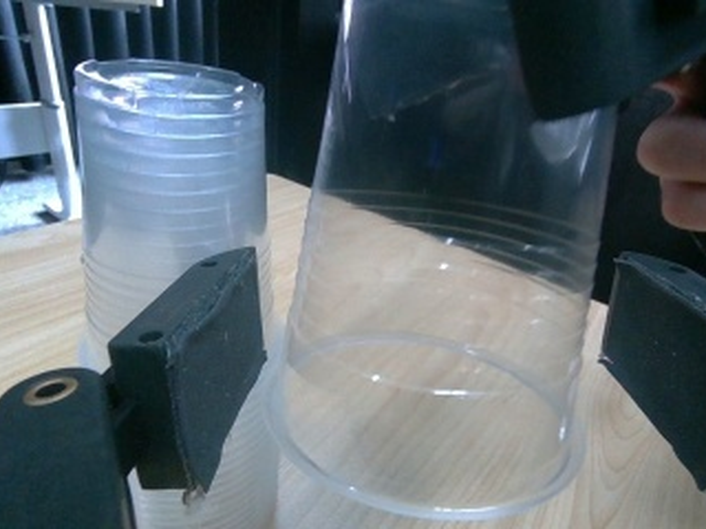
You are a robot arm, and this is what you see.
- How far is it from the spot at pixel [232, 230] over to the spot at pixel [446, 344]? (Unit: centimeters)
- about 10 cm
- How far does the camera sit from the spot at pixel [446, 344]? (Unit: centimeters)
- about 7 cm
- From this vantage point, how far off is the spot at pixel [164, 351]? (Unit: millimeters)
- about 82 mm
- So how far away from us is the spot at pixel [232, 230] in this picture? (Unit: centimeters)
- about 15 cm
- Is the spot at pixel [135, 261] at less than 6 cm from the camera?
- no
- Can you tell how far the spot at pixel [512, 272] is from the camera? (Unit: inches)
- about 3 in
